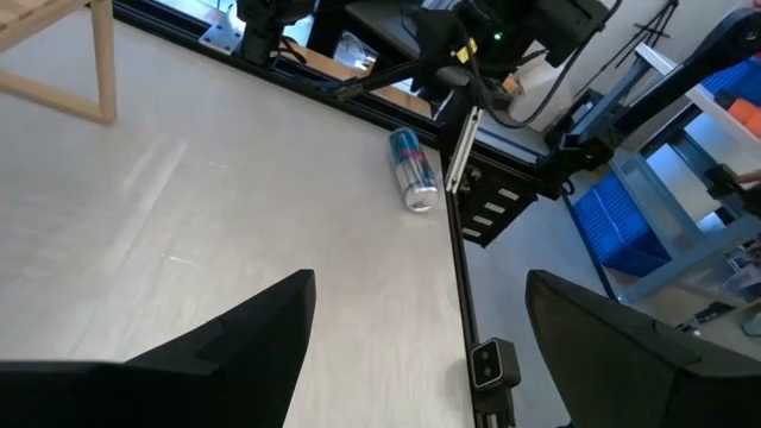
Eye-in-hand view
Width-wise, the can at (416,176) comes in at 5.2 cm.
